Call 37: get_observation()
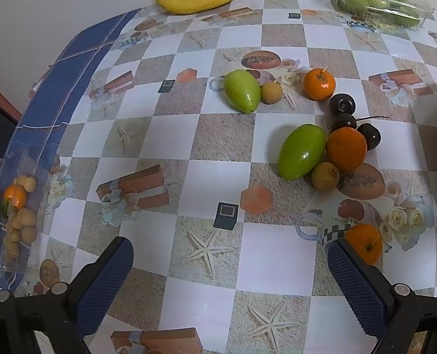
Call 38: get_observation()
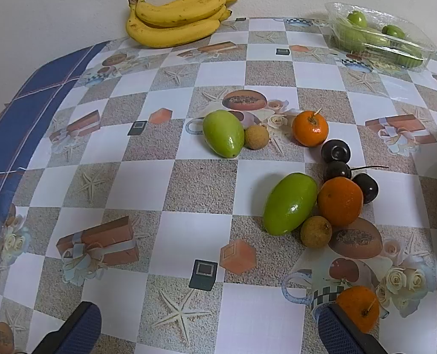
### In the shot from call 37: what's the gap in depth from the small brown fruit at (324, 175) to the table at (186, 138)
Roughly 7.6 cm.

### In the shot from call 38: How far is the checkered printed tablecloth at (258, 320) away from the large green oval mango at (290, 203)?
Roughly 9.2 cm.

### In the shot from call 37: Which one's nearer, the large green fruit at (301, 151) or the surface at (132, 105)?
The large green fruit at (301, 151).

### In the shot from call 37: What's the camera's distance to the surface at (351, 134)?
Roughly 18.2 cm.

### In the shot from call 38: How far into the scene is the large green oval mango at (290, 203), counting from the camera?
Roughly 19.5 cm.

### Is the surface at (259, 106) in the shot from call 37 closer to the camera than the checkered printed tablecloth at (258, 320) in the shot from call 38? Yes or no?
No.

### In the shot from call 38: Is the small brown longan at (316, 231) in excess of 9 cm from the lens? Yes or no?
Yes.

